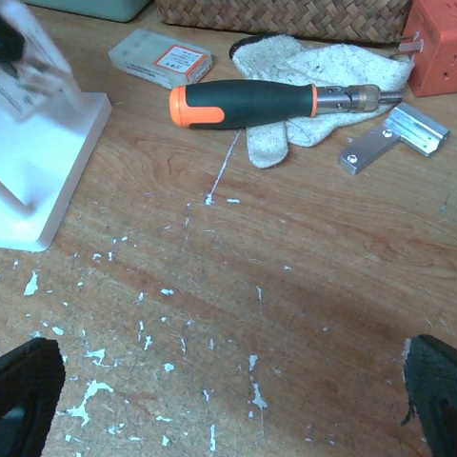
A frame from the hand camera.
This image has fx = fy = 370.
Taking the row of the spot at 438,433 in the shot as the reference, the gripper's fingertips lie above it.
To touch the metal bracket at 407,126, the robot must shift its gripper 13.4 centimeters to the right, 1.3 centimeters up and 22.4 centimeters forward.
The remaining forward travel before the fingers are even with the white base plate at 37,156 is 22.9 centimeters.
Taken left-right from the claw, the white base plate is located 16.7 centimeters to the left.
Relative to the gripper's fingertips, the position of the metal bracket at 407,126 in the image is higher.
